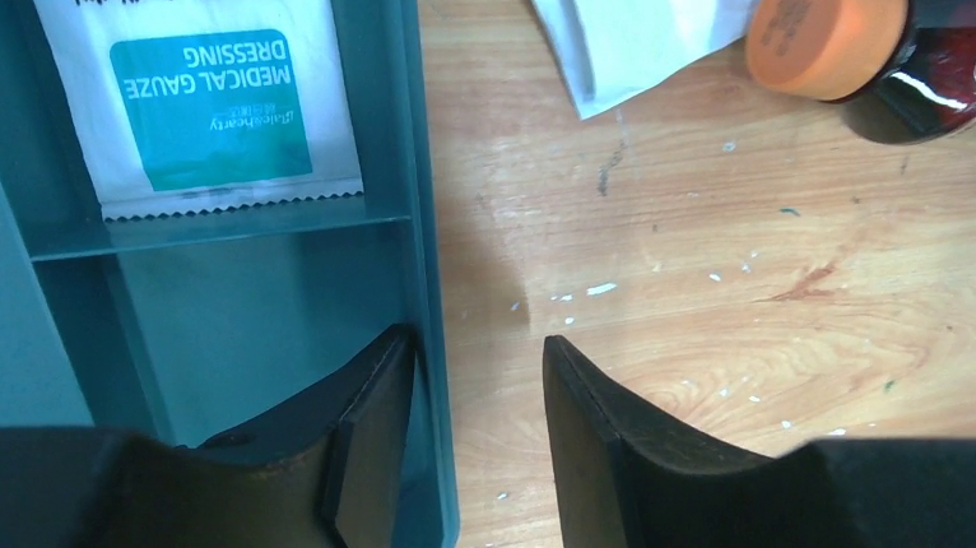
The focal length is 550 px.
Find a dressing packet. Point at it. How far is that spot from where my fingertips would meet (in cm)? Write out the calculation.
Where the fingertips would meet: at (476, 343), depth ≈ 14.9 cm
Dressing packet: at (196, 55), depth ≈ 11.6 cm
Ahead = object depth − fingertip depth = 11.6 − 14.9 = -3.3 cm
Right of the fingertips ≈ -5.9 cm
Down from the fingertips ≈ -6.5 cm
Distance = √(ahead² + right² + down²) = √((-3.3)² + (-5.9)² + (-6.5)²) = 9.4 cm
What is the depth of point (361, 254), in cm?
14.3
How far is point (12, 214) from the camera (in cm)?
11.4
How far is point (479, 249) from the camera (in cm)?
15.1
